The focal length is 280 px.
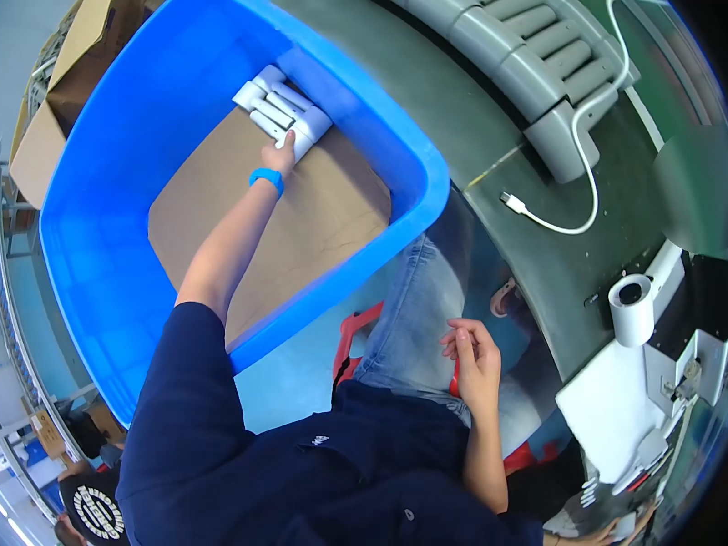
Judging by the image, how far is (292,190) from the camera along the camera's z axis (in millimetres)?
519

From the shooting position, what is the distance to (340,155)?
1.650 ft

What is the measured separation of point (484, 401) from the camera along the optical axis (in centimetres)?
28.4

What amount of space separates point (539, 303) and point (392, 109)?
0.21m

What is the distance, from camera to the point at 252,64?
16.42 inches

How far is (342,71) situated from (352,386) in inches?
18.02

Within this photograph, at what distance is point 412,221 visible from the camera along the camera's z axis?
0.20 m

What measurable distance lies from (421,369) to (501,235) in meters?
0.28

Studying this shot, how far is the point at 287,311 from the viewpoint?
0.747 feet

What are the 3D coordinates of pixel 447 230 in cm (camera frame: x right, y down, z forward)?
(14.1, -6.9, 45.1)

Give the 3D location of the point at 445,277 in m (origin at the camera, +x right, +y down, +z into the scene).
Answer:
(0.134, 0.007, 0.449)

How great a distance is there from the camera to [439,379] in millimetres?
442

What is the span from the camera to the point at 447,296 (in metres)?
0.45

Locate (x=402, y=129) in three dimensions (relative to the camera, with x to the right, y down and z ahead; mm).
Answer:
(30, -102, 183)

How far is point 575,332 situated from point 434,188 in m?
0.22

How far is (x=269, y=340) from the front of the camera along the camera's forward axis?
0.23m
